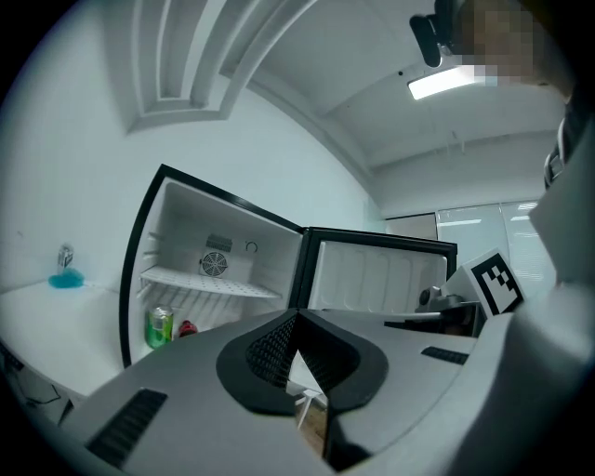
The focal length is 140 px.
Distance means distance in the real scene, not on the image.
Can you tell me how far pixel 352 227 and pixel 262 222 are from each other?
1.383 metres

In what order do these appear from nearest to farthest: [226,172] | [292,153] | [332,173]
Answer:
[226,172]
[292,153]
[332,173]

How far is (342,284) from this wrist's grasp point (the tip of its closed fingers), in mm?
267

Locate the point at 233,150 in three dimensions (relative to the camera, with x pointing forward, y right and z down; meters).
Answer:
(0.720, -0.385, -0.545)

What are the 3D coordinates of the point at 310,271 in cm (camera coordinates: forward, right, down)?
(37.7, 3.4, 8.7)

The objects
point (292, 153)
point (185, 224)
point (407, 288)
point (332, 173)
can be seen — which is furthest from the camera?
point (332, 173)

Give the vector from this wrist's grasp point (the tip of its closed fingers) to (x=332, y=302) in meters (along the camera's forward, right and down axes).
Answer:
(0.238, 0.084, 0.112)

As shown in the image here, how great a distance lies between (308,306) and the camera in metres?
0.357

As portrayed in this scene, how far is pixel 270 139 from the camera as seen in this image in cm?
90.5

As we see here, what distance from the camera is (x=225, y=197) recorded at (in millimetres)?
285

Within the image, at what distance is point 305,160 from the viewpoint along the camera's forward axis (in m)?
1.141

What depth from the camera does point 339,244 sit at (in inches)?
14.38

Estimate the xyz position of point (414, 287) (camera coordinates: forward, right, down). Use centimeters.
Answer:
(26.1, 26.9, 11.0)

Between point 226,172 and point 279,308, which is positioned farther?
point 226,172

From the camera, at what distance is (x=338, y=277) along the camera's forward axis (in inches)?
13.94

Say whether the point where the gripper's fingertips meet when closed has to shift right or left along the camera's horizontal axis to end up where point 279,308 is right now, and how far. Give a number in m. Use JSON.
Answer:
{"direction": "left", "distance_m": 0.066}

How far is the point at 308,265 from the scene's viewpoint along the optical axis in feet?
1.263

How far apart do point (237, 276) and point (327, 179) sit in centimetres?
123.1

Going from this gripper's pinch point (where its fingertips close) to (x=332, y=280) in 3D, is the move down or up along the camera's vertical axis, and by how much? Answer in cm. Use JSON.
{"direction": "down", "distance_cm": 5.4}

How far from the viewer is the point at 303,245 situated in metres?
0.412

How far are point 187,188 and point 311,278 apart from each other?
364 millimetres

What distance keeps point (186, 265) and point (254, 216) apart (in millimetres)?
300

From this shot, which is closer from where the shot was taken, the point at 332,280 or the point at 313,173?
the point at 332,280

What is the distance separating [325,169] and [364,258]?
49.89 inches

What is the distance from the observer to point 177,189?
0.748 ft

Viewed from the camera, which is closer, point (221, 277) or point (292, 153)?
point (221, 277)

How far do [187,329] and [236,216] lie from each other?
356mm
